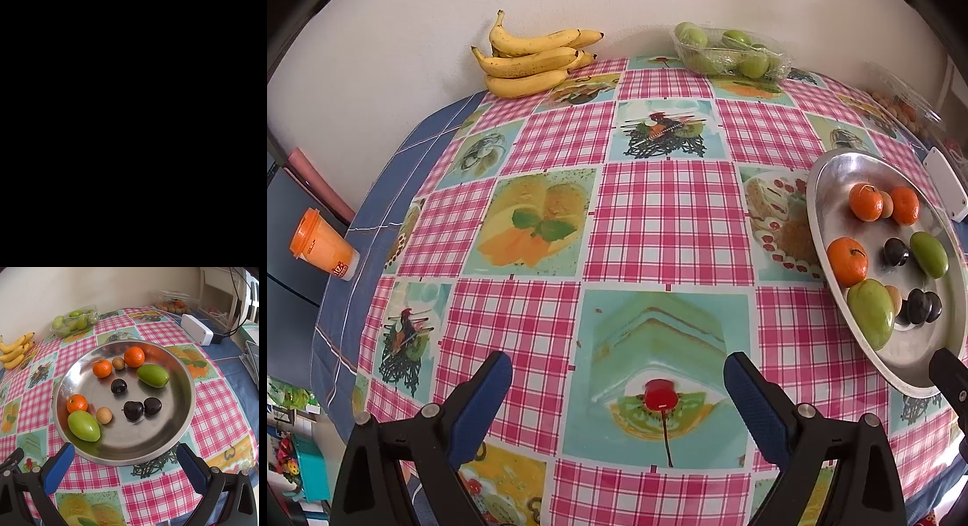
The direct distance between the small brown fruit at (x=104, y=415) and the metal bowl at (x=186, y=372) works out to 0.145 metres.
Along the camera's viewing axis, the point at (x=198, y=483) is 0.058 metres out.
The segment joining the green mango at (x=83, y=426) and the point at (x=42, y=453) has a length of 0.118 metres.
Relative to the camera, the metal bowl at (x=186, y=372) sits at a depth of 0.181 metres.
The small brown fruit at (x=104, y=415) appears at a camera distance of 0.171 metres.
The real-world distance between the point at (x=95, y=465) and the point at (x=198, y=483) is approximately 0.144 metres.
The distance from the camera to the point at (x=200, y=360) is 0.235 metres.
